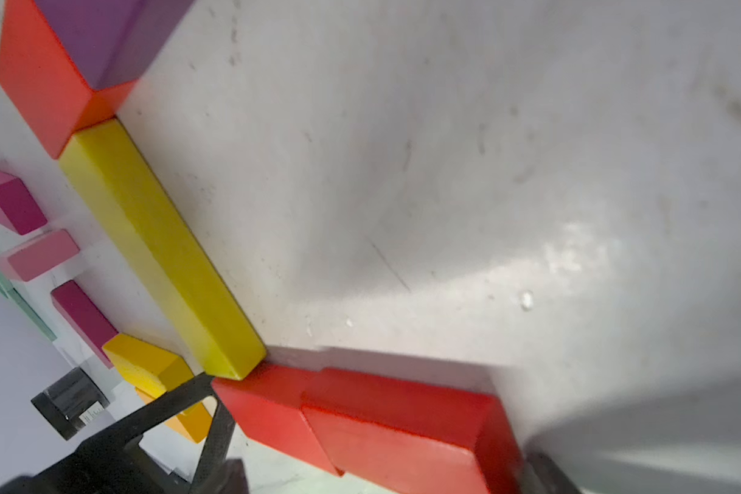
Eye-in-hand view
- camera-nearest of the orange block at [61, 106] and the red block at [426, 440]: the red block
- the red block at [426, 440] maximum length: 62 millimeters
